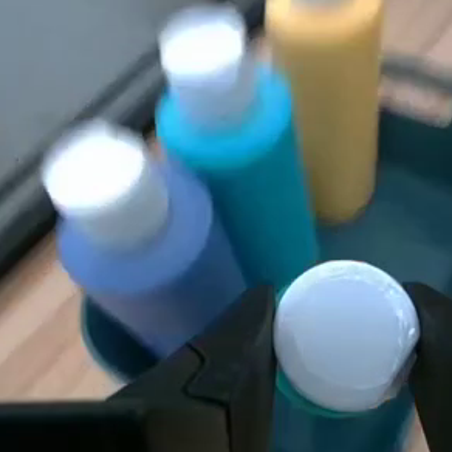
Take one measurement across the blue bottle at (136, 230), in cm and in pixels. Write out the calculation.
True size ≈ 4.7 cm
Opposite edges: (81, 285), (191, 176)
Size in pixels = √((191 - 81)² + (285 - 176)²) = 155 px
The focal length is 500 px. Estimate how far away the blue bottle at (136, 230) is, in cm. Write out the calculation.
Distance from the camera = focal length · true size / size in pixels = 500 · 4.7 / 155 = 15.2 cm
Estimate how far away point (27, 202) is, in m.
0.31
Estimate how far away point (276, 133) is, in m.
0.17
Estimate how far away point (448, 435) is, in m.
0.08
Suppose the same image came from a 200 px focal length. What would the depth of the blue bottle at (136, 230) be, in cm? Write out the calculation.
Distance from the camera = focal length · true size / size in pixels = 200 · 4.7 / 155 = 6.1 cm
